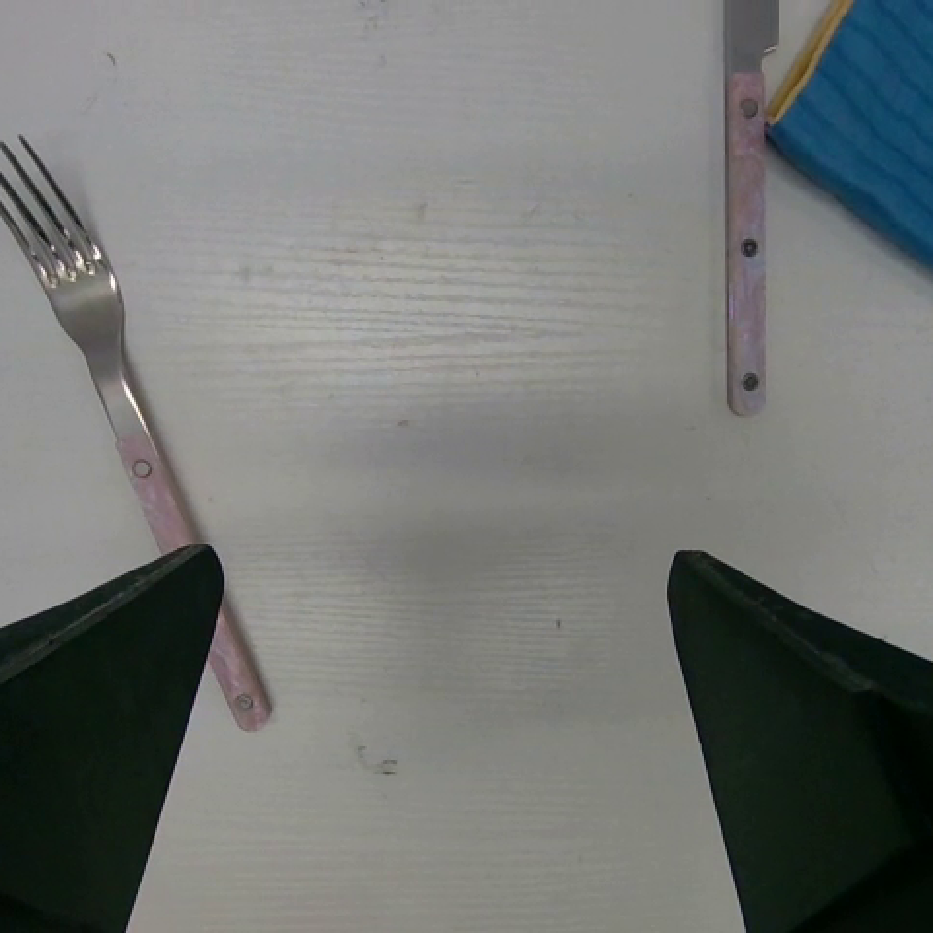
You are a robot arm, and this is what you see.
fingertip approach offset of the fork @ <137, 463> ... 3.6 in.
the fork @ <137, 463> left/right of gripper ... Left.
